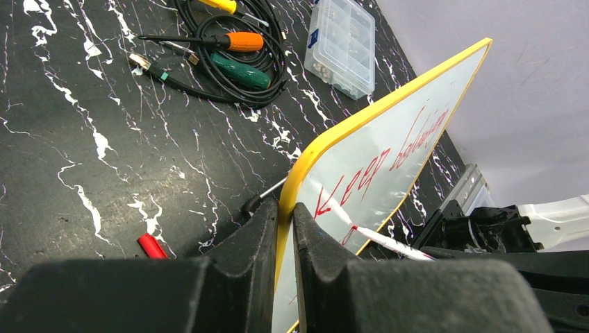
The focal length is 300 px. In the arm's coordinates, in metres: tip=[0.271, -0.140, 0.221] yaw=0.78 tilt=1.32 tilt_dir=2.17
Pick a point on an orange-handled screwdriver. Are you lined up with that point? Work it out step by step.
Orange-handled screwdriver: at (242, 41)
Spot straight below the gripper: (284, 205)
Error right in the picture ≈ 0.050 m (as if seen from straight overhead; perspective puts the point's pixel left of the landing spot)
Error up in the picture ≈ 0.281 m
Picture right, in the arm's axes = (cos(yaw), sin(yaw)) = (cos(0.78), sin(0.78)) = (0.711, 0.703)
Picture up, in the arm's axes = (-sin(yaw), cos(yaw)) = (-0.703, 0.711)
Move = error right · picture right + error up · picture up = 0.050 · (0.711, 0.703) + 0.281 · (-0.703, 0.711) = (-0.162, 0.235) m
New position = tip + move = (0.271, -0.140) + (-0.162, 0.235) = (0.109, 0.095) m
Length of the move = √((-0.162)² + 0.235²) = 0.285 m
Lined up (within 0.02 m)? 0.285 ≥ 0.02, so no
